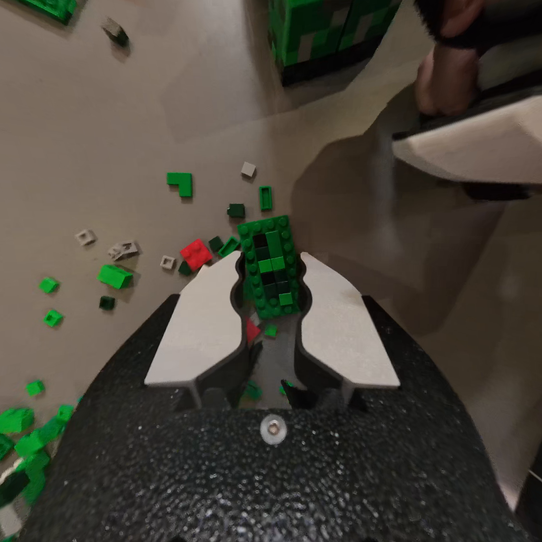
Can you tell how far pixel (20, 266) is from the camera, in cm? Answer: 15.4 centimeters
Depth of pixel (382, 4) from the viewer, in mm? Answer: 120 millimeters
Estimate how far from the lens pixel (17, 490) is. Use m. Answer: 0.133 meters
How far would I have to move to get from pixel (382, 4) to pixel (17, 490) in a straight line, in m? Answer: 0.341 meters
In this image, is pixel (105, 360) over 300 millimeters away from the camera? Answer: no
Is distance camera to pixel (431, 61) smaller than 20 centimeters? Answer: yes
